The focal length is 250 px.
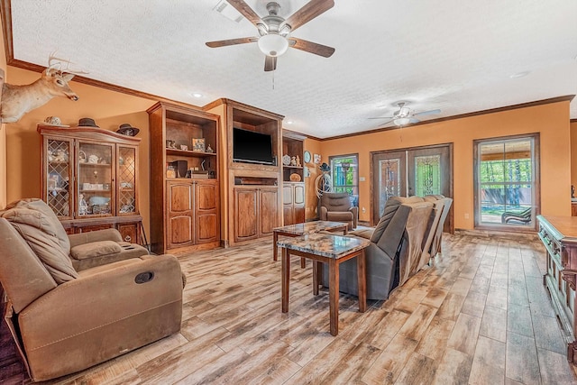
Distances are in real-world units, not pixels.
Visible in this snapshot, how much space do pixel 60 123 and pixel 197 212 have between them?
213 centimetres

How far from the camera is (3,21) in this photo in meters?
2.30

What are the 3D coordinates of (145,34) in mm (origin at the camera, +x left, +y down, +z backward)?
(1449, -1600, -2576)

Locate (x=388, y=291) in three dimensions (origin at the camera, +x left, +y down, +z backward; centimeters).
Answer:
(-89, 88, -226)

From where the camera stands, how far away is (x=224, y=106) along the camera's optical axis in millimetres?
4461

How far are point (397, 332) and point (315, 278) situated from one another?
82cm

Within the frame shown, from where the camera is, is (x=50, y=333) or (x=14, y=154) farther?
(x=14, y=154)

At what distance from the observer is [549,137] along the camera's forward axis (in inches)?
179

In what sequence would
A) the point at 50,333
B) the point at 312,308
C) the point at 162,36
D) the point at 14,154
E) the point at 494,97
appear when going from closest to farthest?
1. the point at 50,333
2. the point at 312,308
3. the point at 162,36
4. the point at 14,154
5. the point at 494,97

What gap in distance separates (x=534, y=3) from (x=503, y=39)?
554 mm

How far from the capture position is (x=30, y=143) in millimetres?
3209

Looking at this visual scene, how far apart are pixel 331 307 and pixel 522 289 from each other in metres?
2.20

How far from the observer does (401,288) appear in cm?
265

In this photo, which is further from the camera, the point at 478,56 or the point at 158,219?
the point at 158,219

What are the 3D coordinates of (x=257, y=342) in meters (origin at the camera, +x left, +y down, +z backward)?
(0.21, 1.02, -1.74)

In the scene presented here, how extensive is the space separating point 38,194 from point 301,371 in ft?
12.7

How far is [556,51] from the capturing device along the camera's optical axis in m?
2.95

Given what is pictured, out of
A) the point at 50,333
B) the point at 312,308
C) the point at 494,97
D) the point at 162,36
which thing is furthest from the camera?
the point at 494,97

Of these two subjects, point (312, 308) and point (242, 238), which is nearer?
point (312, 308)

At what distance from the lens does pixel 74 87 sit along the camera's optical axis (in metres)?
3.52

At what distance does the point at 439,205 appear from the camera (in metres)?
2.90

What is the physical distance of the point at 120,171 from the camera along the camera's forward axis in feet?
11.9

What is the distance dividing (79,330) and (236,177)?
355cm
